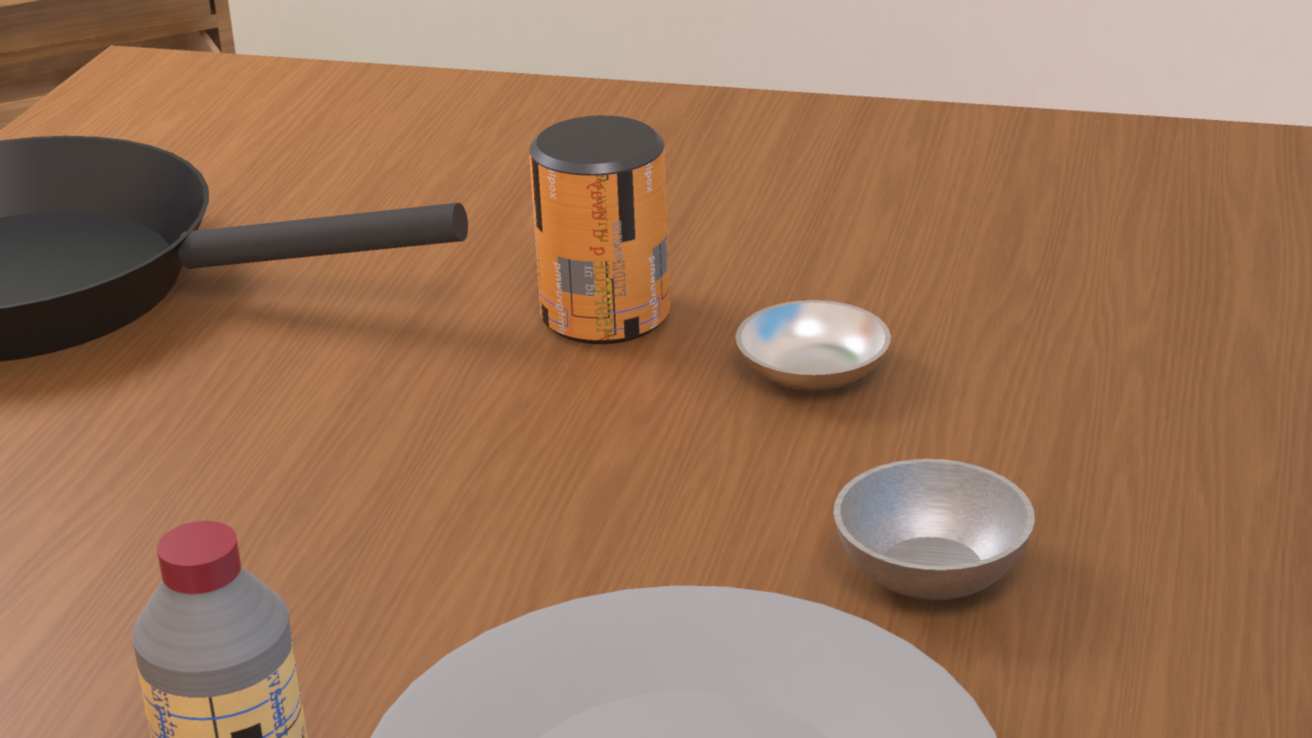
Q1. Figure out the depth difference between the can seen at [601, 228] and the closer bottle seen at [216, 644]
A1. 34.6cm

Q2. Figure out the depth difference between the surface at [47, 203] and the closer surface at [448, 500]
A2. 30.0cm

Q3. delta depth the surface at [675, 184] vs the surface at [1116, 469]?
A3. 31.1cm

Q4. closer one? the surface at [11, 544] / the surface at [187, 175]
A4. the surface at [11, 544]

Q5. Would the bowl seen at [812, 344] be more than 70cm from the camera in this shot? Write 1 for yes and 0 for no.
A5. 1

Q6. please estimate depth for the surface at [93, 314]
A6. 118.6cm

